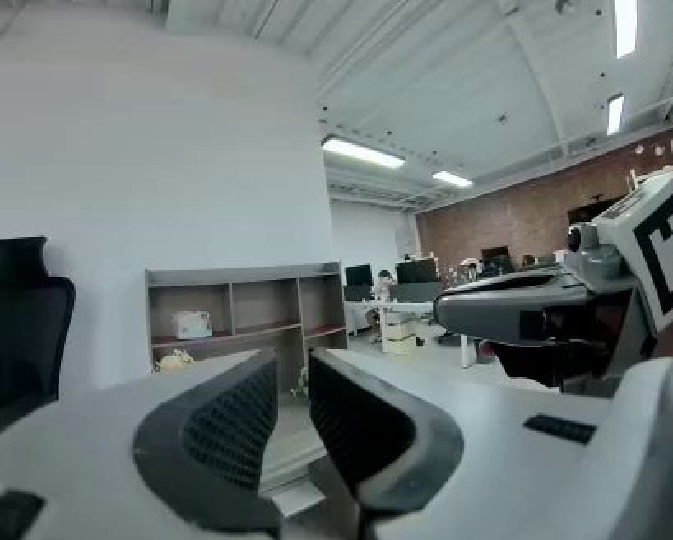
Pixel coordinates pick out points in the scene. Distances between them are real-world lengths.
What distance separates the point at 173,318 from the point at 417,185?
4.766 m

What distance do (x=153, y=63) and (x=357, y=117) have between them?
6.892 feet

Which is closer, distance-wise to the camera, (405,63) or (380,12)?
(380,12)

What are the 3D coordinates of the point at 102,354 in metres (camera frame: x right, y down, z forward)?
(-0.810, 0.344, 0.652)

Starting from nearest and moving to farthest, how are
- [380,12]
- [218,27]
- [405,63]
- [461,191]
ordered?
1. [218,27]
2. [380,12]
3. [405,63]
4. [461,191]

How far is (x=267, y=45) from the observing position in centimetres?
120.9

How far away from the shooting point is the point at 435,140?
309.3cm

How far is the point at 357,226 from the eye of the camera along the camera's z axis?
4500mm

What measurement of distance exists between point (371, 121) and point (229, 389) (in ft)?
9.789

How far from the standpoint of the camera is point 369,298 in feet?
13.130

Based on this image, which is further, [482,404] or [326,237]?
[326,237]

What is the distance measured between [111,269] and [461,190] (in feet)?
18.757

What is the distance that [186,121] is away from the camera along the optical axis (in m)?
0.880

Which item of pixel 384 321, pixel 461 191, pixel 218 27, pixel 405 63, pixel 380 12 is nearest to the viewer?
pixel 218 27

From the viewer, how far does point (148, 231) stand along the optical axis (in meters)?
0.783

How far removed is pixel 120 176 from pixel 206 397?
1.093 meters

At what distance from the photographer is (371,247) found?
465.0cm

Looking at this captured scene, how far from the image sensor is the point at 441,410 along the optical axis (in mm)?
64

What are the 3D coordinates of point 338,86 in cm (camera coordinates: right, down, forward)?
(6.9, -163.0, 187.9)

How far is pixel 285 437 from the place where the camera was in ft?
2.520

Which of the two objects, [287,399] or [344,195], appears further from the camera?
[344,195]

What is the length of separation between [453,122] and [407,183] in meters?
1.842

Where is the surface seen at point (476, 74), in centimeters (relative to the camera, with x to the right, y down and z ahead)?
(141.3, -175.8, 183.0)
